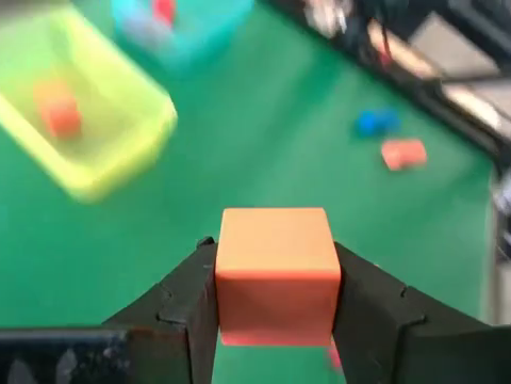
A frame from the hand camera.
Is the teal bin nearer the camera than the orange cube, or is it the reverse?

The orange cube

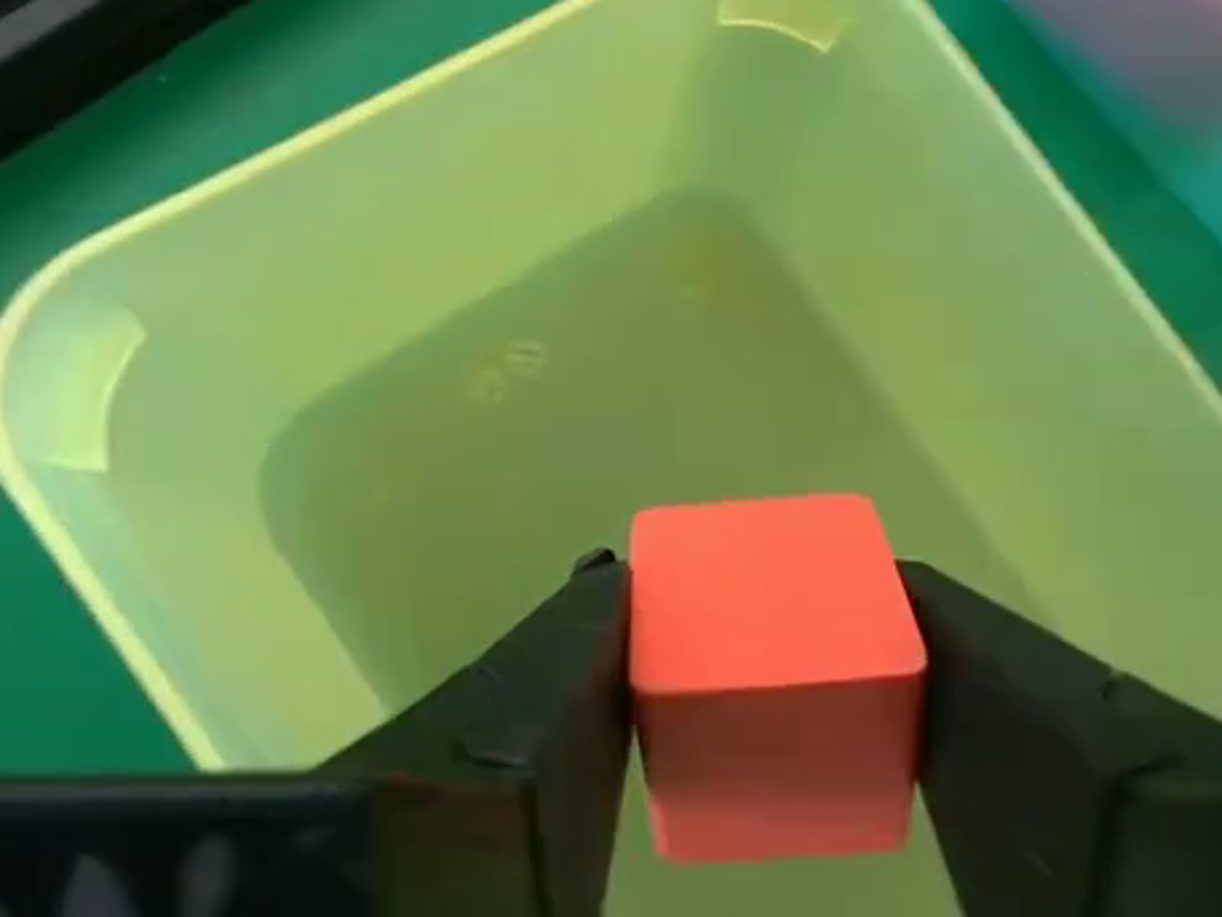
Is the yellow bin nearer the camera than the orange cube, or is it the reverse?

The orange cube

